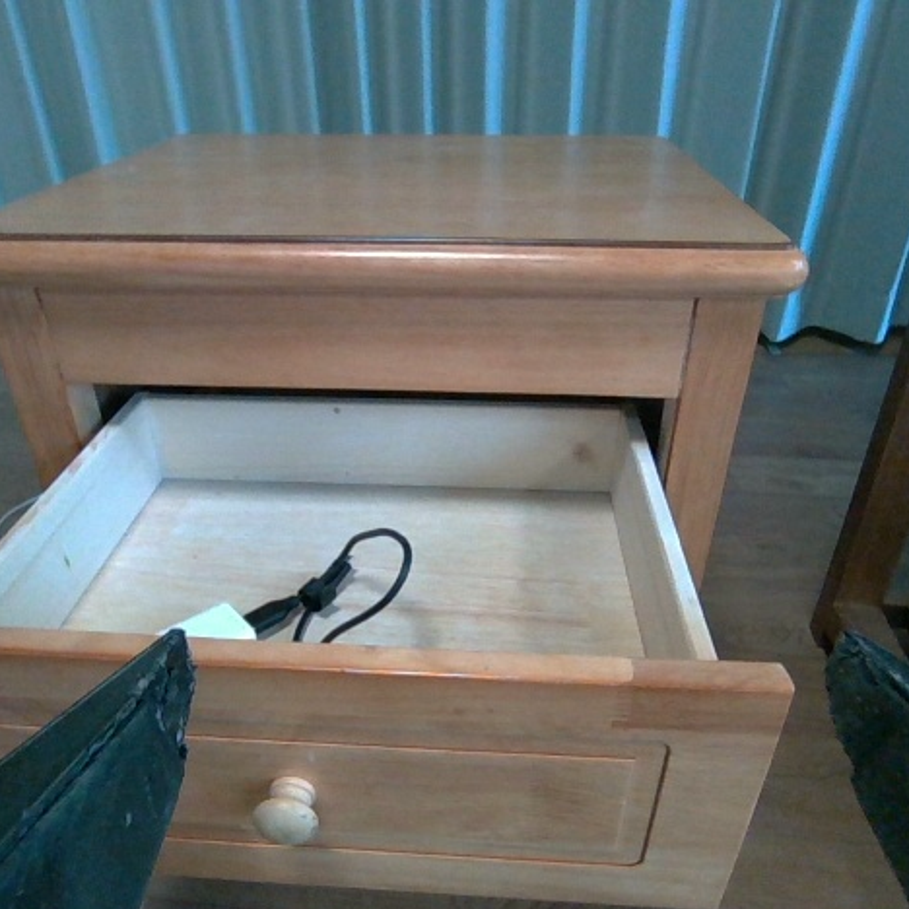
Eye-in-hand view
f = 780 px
Determine if the end effector, advanced 0.39 meters along its pointing direction, would still be short of the charger near <212, 622>.
no
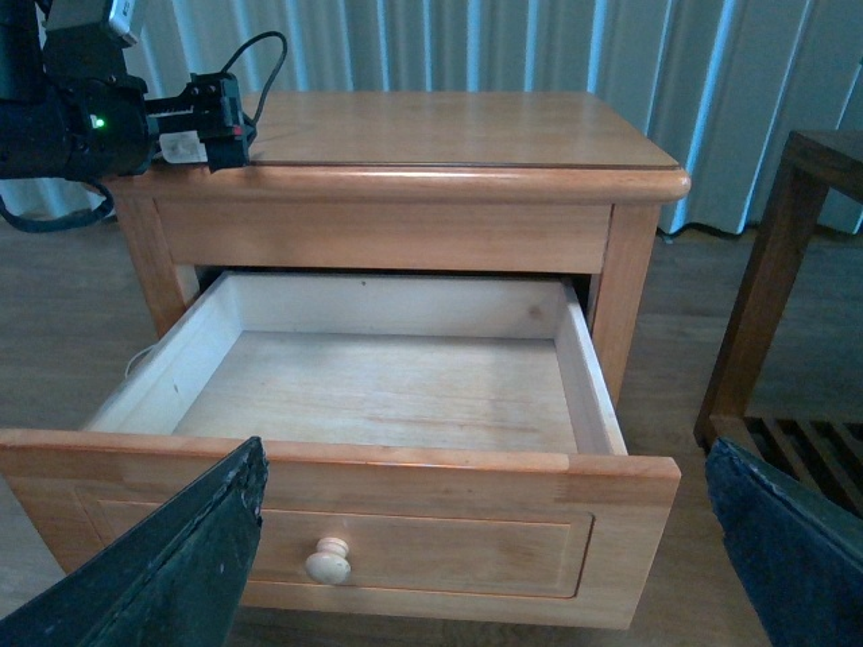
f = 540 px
Determine if the end effector, advanced 0.2 meters along its pointing direction, would still be short of the drawer near <393, 384>.
yes
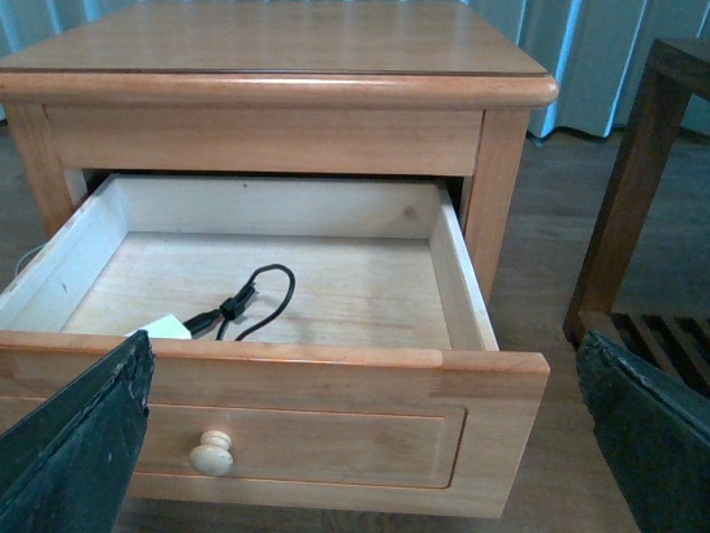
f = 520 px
Determine if the end effector, advanced 0.09 meters along its pointing direction, would still be short of the round pale knob near <213, 454>.
yes
